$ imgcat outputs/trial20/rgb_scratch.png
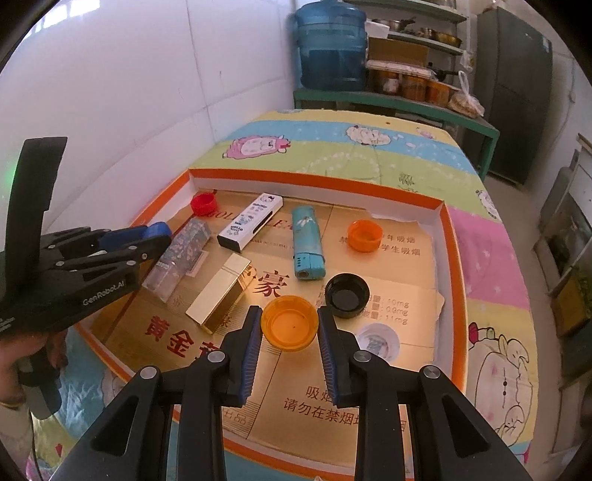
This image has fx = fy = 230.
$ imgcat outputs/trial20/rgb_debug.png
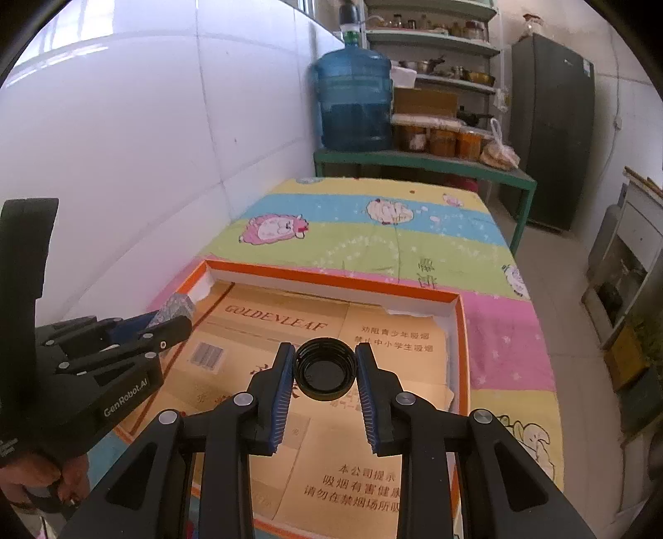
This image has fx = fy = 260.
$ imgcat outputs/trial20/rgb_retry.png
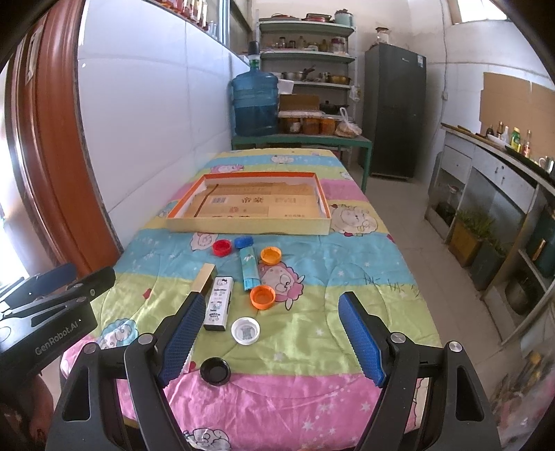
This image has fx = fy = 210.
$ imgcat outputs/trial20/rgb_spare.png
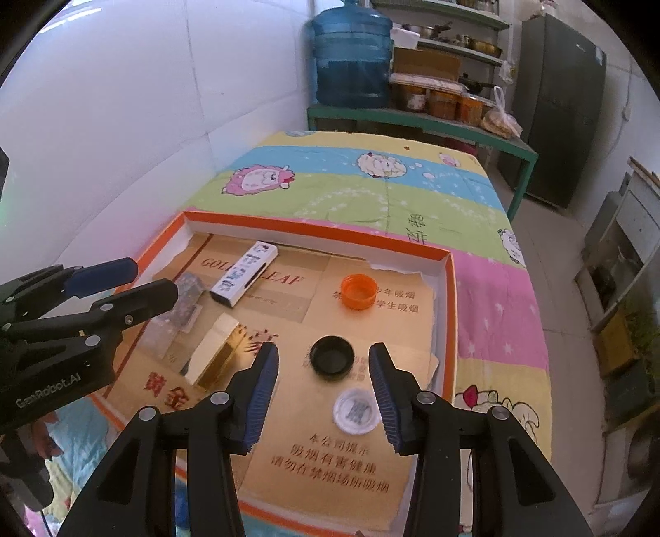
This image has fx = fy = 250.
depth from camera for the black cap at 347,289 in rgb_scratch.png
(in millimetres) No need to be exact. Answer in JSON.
{"value_mm": 155}
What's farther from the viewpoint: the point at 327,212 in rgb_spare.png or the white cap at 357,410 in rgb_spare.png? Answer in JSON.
{"value": "point at 327,212 in rgb_spare.png"}
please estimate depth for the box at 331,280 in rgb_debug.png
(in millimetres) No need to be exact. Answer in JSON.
{"value_mm": 263}
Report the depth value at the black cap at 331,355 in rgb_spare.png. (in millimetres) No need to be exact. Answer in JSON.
{"value_mm": 170}
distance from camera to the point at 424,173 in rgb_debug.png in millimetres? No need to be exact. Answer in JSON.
{"value_mm": 1333}
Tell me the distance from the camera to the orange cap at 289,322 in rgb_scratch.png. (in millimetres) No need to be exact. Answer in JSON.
{"value_mm": 116}
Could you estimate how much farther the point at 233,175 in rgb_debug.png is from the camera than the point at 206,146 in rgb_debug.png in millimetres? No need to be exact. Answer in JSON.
{"value_mm": 88}
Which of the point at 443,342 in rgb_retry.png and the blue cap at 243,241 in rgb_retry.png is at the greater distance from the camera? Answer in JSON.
{"value": "point at 443,342 in rgb_retry.png"}
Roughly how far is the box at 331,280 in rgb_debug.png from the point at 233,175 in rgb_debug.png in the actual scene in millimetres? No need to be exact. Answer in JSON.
{"value_mm": 340}
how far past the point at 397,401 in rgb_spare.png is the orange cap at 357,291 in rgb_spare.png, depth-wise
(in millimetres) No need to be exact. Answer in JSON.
{"value_mm": 138}
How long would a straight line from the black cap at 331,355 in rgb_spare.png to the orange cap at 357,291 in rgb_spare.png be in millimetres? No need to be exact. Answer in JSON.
{"value_mm": 67}
